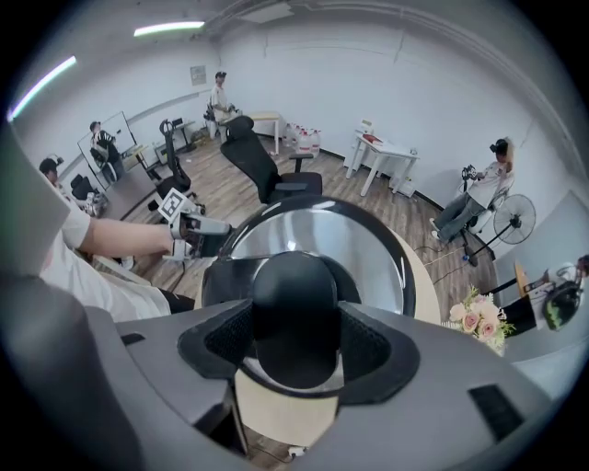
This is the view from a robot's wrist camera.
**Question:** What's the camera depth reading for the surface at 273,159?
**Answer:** 8.6 ft

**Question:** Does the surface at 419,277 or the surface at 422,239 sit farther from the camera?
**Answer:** the surface at 422,239

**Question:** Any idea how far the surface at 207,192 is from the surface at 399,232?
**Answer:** 9.5 ft

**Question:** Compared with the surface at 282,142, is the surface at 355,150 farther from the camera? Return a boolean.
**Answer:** false

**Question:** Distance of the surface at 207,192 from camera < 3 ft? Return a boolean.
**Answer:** false

